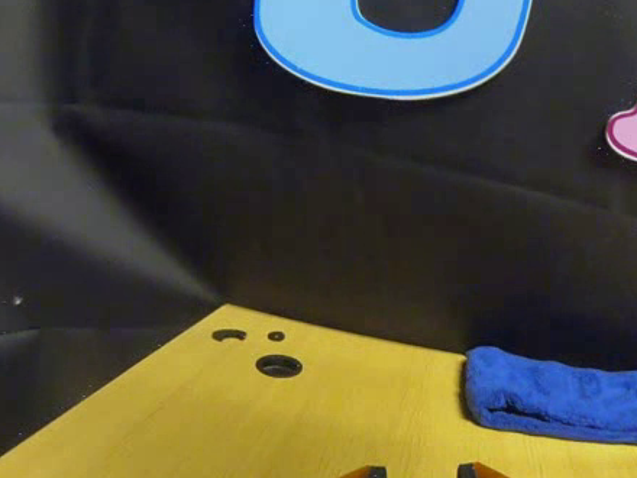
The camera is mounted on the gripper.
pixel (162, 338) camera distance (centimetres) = 64.9
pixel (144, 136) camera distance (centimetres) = 54.8
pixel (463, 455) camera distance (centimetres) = 37.6
